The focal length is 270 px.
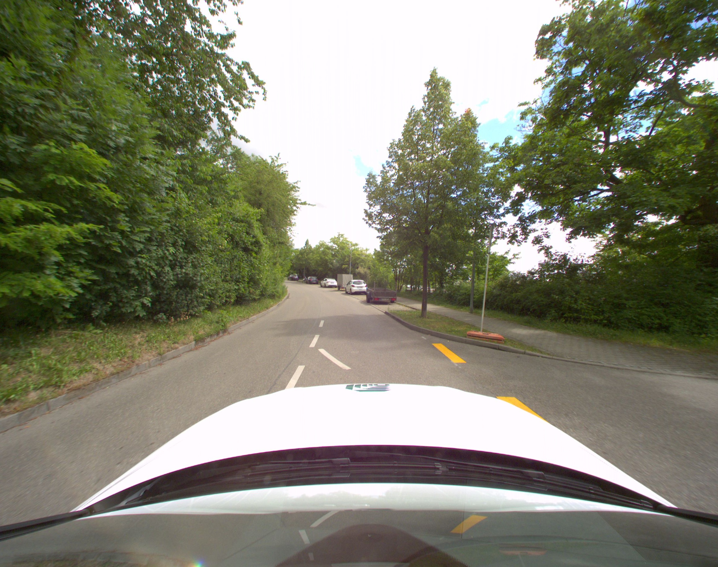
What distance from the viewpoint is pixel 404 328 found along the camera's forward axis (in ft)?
28.8

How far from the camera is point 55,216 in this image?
3597 mm

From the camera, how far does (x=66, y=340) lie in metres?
4.32

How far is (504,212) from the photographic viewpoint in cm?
990

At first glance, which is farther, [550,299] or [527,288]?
[527,288]

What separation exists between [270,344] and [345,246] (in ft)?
152

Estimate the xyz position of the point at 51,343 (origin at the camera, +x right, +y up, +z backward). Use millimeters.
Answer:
(-4788, -925, -4111)

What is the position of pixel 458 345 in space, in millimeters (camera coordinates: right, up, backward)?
(2259, -1504, -6419)

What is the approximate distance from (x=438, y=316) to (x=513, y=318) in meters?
2.71

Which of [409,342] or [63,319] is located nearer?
[63,319]

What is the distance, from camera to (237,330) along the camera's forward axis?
28.6 feet

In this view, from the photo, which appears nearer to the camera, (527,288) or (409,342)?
(409,342)

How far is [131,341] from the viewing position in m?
5.17

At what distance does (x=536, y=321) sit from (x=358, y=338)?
20.5 ft

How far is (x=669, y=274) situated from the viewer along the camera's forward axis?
27.2 ft

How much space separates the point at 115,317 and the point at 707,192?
14337mm

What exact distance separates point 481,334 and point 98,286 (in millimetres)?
8008

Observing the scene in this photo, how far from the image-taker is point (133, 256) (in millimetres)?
5512

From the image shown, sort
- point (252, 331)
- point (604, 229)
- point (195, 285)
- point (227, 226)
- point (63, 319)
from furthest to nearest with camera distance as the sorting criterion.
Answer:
point (604, 229), point (227, 226), point (252, 331), point (195, 285), point (63, 319)

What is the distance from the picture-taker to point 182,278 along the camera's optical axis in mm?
6461

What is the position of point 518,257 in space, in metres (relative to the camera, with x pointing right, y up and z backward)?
(9.67, 1.49, -16.82)

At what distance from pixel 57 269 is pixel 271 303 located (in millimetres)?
11348

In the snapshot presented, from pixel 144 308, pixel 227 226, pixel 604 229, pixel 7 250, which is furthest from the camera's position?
pixel 604 229
